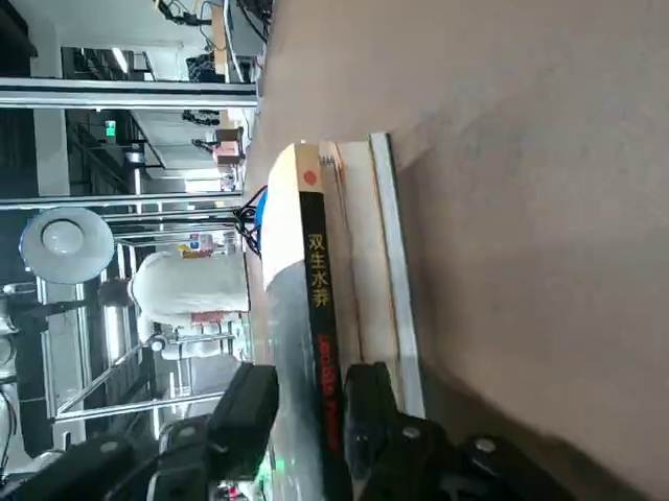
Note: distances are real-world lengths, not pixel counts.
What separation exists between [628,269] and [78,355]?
450.4cm

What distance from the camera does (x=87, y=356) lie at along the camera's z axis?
150.97 inches

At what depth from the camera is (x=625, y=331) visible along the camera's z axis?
0.09m

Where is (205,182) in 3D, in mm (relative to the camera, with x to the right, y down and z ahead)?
(-1707, -939, 5209)

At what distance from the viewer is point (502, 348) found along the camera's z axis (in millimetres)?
131

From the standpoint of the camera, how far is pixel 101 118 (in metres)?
4.89

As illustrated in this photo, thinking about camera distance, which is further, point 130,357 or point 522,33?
point 130,357

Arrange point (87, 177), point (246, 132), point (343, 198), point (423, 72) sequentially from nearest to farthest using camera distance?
point (423, 72), point (343, 198), point (246, 132), point (87, 177)

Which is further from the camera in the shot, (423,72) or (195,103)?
(195,103)

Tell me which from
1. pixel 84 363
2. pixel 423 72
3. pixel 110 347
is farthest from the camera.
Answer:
pixel 110 347

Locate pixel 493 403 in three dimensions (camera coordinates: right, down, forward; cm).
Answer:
(5.3, 5.1, 13.7)

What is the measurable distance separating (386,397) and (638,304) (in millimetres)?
69

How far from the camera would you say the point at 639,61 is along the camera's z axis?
82 mm

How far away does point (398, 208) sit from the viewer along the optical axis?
20.0 centimetres

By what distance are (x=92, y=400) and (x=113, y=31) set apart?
4.09 metres

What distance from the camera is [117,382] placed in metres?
4.62

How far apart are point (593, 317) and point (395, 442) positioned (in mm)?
57

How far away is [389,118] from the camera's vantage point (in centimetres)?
20.5

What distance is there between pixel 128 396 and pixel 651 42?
5.65m

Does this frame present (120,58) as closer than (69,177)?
No

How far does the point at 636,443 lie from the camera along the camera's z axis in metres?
0.09

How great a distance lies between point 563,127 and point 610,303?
44 mm

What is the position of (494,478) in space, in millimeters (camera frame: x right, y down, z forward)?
(34, 49, 88)
